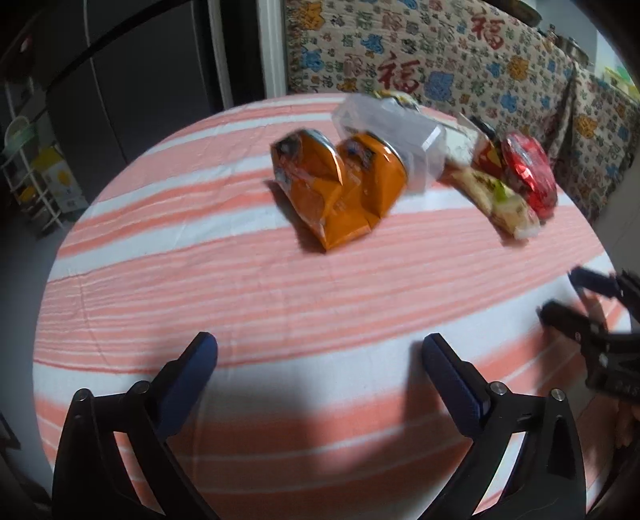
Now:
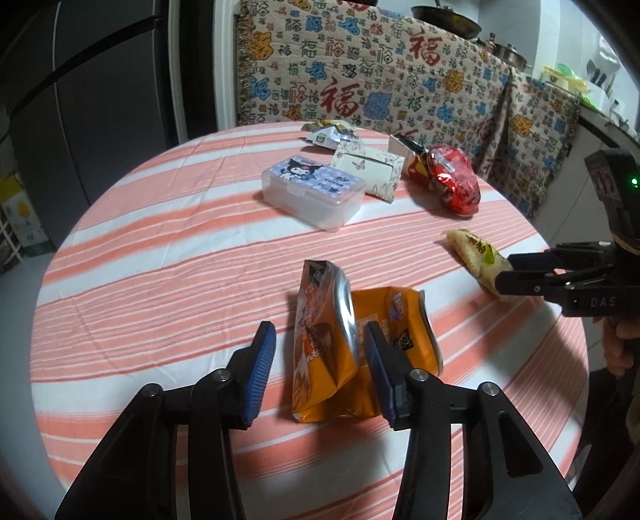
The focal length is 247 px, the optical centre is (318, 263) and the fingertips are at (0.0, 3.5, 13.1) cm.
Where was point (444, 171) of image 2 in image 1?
[521, 162]
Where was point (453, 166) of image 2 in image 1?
[530, 157]
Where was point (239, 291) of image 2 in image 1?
[257, 290]
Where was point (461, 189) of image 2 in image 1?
[539, 187]
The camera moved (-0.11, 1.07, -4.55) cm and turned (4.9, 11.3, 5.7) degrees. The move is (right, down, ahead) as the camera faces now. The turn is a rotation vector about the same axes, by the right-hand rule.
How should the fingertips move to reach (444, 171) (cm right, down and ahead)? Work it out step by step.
In image 1: (521, 162)
Lens distortion: too large to triangulate
Depth: about 23.4 cm
Right of the camera: about 14.0 cm
Down from the camera: about -10.2 cm
From the fingertips = (right, down, depth) - fingertips = (14.0, -10.2, 23.4) - (0.0, 3.5, 13.1) = (14.0, -13.7, 10.3) cm
If I closed now, would that point be between the fingertips? no
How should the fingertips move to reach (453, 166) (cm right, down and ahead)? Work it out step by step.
In image 1: (530, 157)
Lens distortion: too large to triangulate
Depth: about 24.5 cm
Right of the camera: about 16.0 cm
Down from the camera: about -11.5 cm
From the fingertips = (right, down, depth) - fingertips = (16.0, -11.5, 24.5) - (0.0, 3.5, 13.1) = (16.0, -15.0, 11.4) cm
If I closed now, would that point be between the fingertips? no
